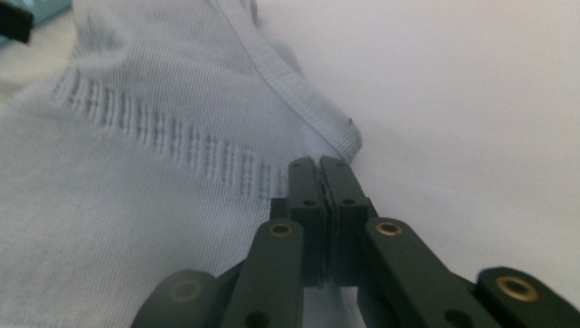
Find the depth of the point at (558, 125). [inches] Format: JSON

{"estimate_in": 6.3}

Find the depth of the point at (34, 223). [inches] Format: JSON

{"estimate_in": 5.1}

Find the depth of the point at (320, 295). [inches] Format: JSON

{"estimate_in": 3.7}

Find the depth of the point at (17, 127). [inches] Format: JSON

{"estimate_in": 6.1}

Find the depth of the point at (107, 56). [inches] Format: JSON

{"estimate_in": 6.7}

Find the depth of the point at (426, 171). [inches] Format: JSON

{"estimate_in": 6.0}

